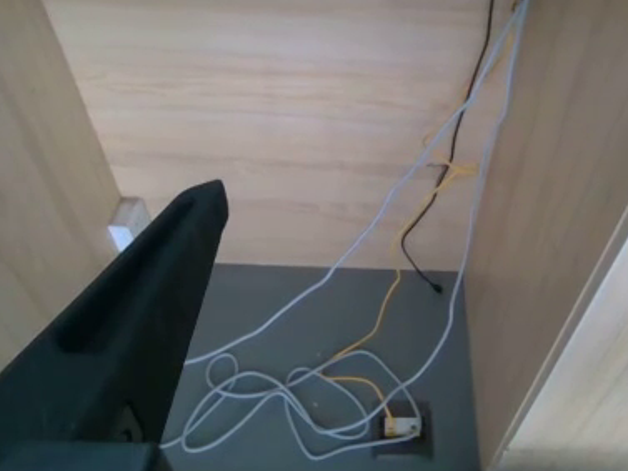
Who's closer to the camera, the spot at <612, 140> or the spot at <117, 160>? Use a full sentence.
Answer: The spot at <612, 140> and the spot at <117, 160> differ in depth, and the closer of them is the spot at <612, 140>.
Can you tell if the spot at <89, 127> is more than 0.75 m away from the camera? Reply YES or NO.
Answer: YES
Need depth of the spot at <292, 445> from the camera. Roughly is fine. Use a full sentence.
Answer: Measured from the camera, the spot at <292, 445> is 1.04 m away.
